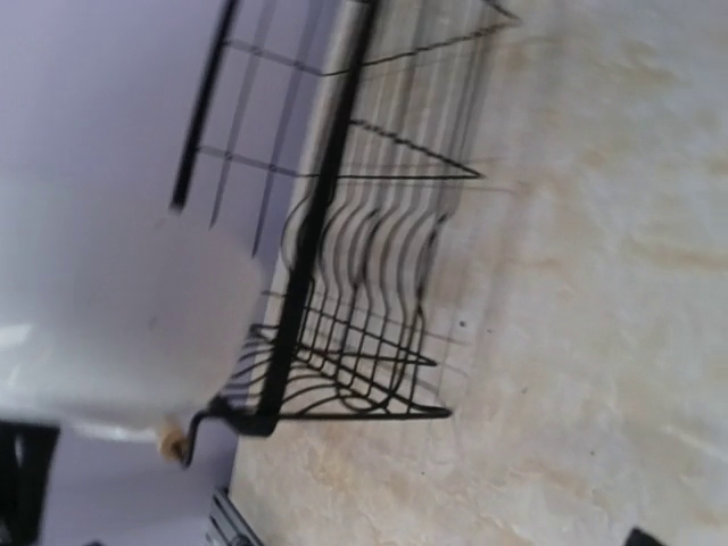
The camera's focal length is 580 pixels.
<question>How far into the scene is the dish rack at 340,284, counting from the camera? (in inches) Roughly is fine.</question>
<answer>Estimated at 22 inches.</answer>
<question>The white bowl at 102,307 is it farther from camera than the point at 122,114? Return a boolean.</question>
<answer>false</answer>
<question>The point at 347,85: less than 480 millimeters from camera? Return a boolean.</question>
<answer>true</answer>
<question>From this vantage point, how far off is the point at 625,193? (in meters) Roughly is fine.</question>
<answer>About 0.32 meters from the camera.</answer>
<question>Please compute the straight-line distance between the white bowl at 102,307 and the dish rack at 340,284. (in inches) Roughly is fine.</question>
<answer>It's about 17 inches.</answer>
